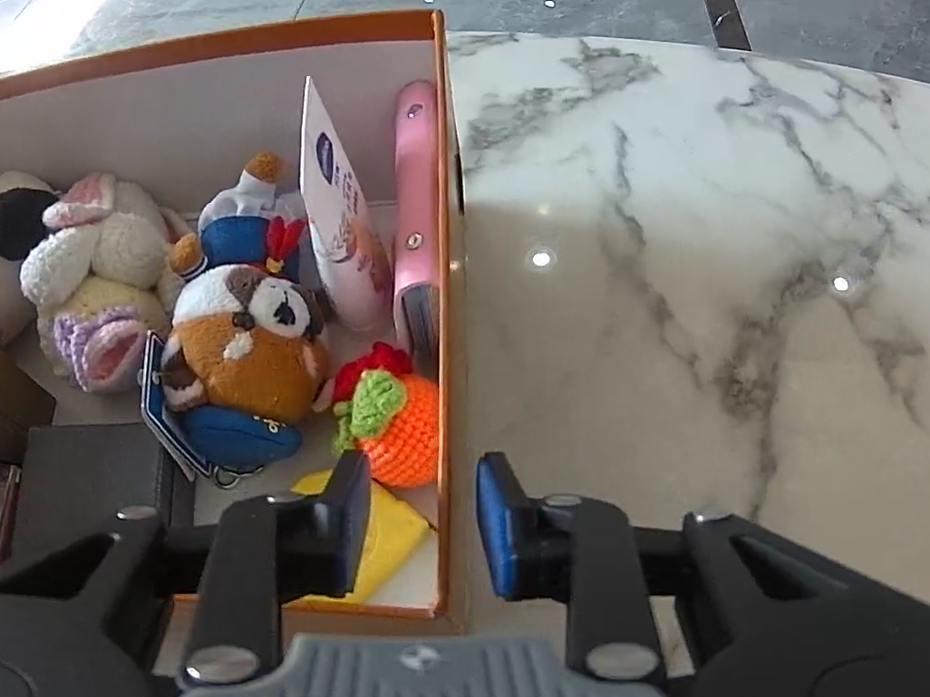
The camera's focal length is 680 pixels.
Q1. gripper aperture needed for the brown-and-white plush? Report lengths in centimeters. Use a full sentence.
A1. The brown-and-white plush measures 5.8 cm across.

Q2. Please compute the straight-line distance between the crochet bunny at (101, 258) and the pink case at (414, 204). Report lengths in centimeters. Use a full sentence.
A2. Taking depth into account, the crochet bunny and the pink case are 12.6 cm apart.

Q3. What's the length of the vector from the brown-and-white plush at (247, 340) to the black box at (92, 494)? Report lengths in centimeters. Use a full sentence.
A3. From the brown-and-white plush to the black box it is 8.9 cm.

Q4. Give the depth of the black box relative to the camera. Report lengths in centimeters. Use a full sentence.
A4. In this image, the depth of the black box is roughly 22.9 cm.

